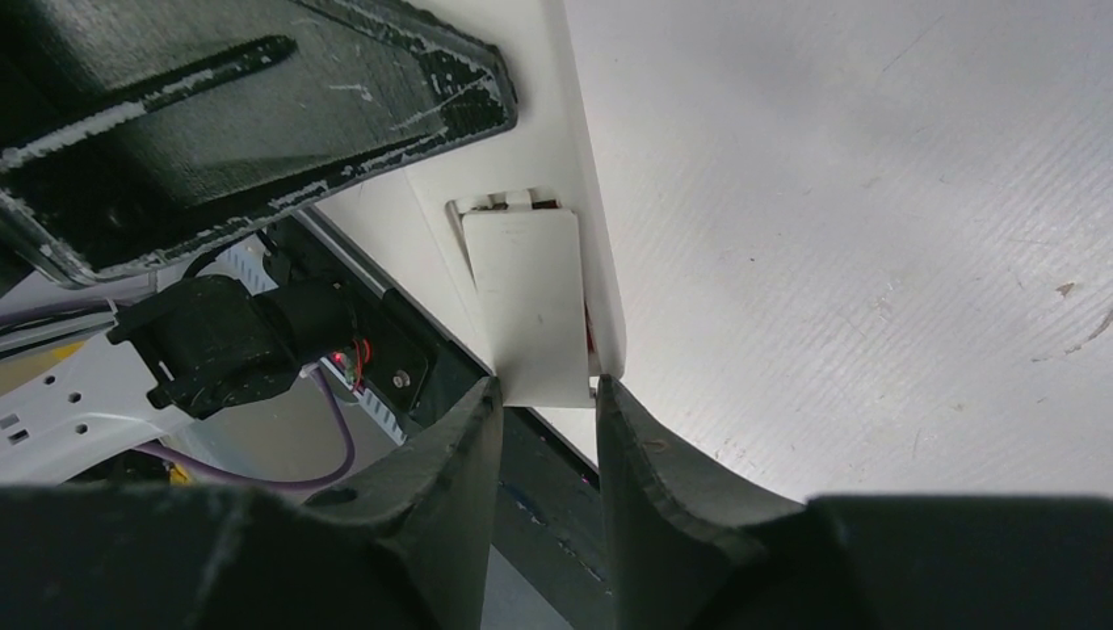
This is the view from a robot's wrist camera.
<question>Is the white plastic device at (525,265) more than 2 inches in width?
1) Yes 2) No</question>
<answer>2) No</answer>
